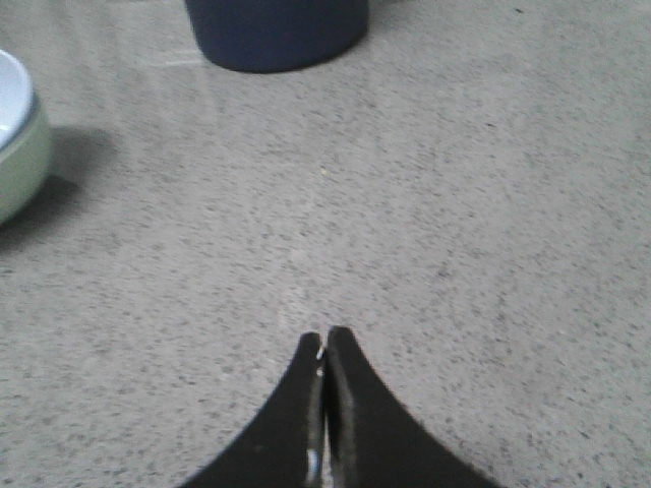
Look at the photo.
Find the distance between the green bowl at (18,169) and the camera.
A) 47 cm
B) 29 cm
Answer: B) 29 cm
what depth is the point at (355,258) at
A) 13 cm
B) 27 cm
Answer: B) 27 cm
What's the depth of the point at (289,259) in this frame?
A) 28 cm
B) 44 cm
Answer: A) 28 cm
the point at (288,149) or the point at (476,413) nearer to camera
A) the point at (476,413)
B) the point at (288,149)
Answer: A) the point at (476,413)
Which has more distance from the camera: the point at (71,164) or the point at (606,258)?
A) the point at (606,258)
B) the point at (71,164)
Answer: B) the point at (71,164)
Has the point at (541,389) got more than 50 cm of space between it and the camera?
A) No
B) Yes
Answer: A) No
